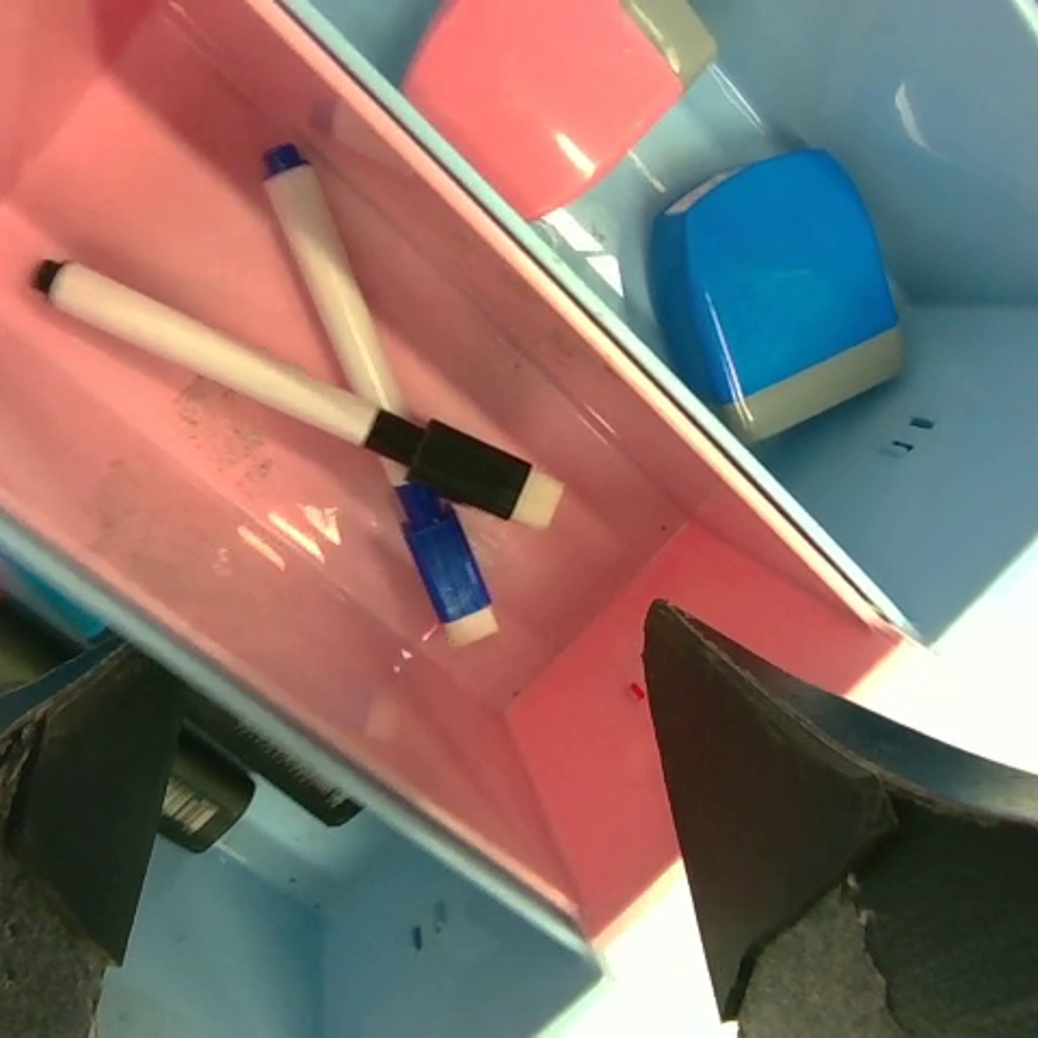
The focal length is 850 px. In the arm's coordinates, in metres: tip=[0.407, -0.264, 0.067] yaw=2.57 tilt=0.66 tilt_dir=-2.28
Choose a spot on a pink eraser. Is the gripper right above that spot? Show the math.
Pink eraser: at (543, 87)
Where the gripper would land: (392, 553)
Gap right in the image ≈ 0.026 m
Gap up in the image ≈ 0.094 m
Image right, in the arm's axes = (cos(yaw), sin(yaw)) = (cos(2.57), sin(2.57)) = (-0.841, 0.541)
Image up, in the arm's axes = (-sin(yaw), cos(yaw)) = (-0.541, -0.841)
Move = gap right * image right + gap up * image up = 0.026 * (-0.841, 0.541) + 0.094 * (-0.541, -0.841) = (-0.073, -0.065) m
New position = tip + move = (0.407, -0.264) + (-0.073, -0.065) = (0.334, -0.329) m
Distance to move = sqrt((-0.073)^2 + (-0.065)^2) = 0.098 m
Lined up (within 0.02 m)? 0.098 >= 0.02, so no
